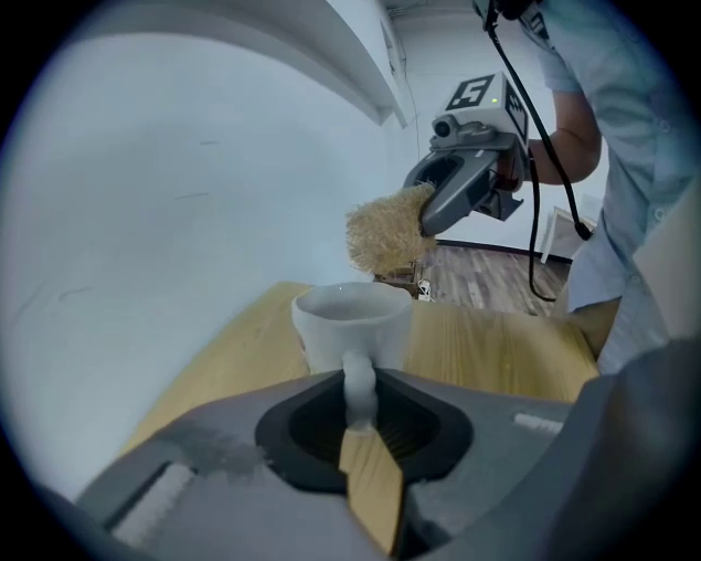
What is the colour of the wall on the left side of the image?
The wall is white.
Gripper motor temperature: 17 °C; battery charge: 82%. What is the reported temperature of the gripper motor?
The reported gripper motor temperature is 17 °C.
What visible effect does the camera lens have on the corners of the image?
Dark, rounded vignetting.
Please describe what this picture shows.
A gripper in the foreground holds a white cup by its handle over a wooden surface, while a second gripper, beside a person in a light-coloured shirt, holds a tan, bristly object.
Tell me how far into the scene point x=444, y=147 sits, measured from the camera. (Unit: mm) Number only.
143
